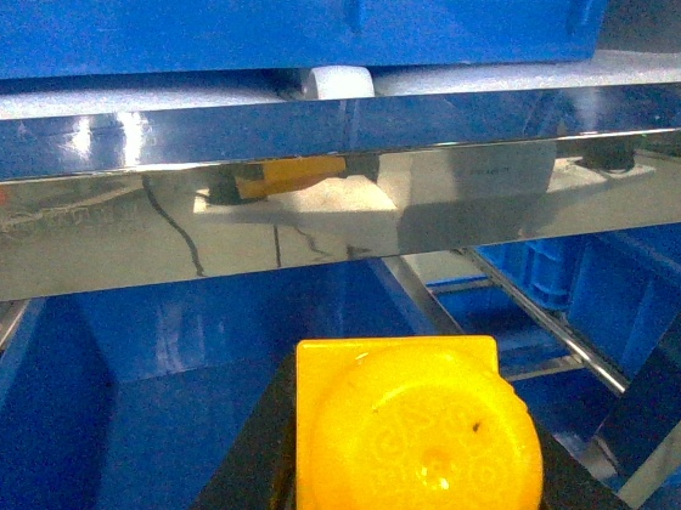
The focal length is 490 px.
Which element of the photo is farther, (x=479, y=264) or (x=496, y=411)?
(x=479, y=264)

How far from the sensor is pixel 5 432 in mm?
345

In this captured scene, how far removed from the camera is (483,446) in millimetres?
60

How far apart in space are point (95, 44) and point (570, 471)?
0.189m

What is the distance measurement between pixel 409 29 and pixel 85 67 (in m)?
0.117

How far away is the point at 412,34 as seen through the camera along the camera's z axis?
0.188 metres

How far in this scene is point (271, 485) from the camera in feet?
0.204

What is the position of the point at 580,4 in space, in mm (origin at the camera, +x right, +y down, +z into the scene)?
(96, -101, 200)

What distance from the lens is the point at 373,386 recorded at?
65 mm

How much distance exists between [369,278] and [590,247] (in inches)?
12.37

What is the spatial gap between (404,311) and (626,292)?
31.8 cm

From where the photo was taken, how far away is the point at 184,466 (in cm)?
50.3

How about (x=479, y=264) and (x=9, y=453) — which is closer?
(x=9, y=453)

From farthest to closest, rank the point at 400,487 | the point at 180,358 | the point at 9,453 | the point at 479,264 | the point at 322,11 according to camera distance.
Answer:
the point at 479,264 → the point at 180,358 → the point at 9,453 → the point at 322,11 → the point at 400,487

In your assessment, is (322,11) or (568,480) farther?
(322,11)

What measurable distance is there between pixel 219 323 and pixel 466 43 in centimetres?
49.4

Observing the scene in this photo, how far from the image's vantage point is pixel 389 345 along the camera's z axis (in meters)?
0.075

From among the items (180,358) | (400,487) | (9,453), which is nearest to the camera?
(400,487)

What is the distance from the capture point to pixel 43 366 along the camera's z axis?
431mm

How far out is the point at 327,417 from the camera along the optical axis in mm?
65

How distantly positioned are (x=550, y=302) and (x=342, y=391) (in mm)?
754

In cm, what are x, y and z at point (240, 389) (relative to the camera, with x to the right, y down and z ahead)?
(-12.4, 16.5, 59.9)

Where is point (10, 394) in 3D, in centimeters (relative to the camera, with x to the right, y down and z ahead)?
(-25.1, 10.6, 36.6)
